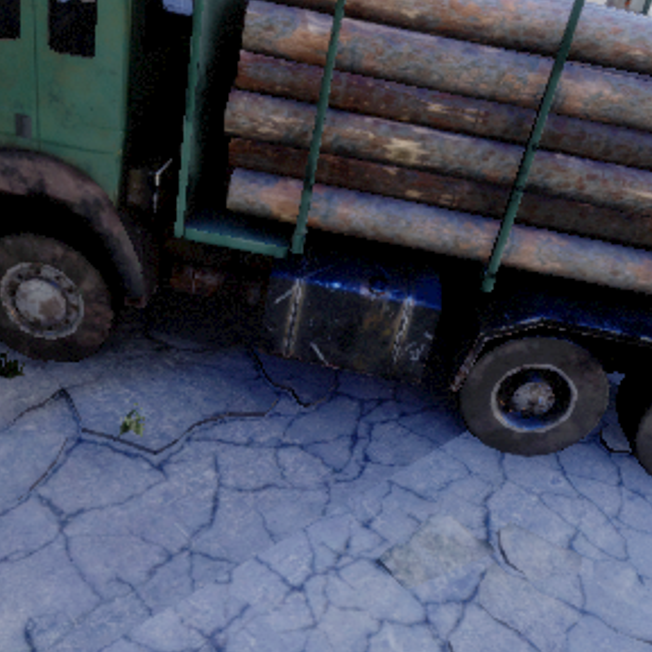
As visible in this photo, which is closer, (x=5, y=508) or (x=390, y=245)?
(x=5, y=508)

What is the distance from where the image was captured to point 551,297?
6.26 meters

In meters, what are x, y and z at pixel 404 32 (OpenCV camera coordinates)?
(0.51, -1.95, 4.85)

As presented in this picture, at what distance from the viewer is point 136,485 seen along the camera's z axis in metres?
5.40

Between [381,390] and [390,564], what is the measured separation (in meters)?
2.26

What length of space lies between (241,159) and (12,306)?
8.34ft

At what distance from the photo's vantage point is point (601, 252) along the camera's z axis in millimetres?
5441

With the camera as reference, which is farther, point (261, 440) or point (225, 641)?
point (261, 440)

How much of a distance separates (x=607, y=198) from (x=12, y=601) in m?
4.74

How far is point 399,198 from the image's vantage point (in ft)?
18.1

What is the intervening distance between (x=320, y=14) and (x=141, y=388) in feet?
11.2

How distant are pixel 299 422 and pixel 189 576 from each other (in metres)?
1.97

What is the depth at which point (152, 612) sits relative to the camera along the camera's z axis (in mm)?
4482

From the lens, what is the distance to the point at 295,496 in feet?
18.4

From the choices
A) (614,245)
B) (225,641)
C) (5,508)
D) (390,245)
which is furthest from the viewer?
(390,245)

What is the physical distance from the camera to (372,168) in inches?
212

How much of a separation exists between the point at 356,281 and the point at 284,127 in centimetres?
135

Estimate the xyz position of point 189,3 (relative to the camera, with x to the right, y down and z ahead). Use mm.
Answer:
(-5454, -12730, 28608)

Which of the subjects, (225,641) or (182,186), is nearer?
(225,641)

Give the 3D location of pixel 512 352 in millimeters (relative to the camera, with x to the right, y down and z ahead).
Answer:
(1557, 222, 6106)

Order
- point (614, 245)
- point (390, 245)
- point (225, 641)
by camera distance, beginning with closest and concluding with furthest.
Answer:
point (225, 641)
point (614, 245)
point (390, 245)

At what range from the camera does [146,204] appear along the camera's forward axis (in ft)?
19.1

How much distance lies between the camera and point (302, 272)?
18.7 ft
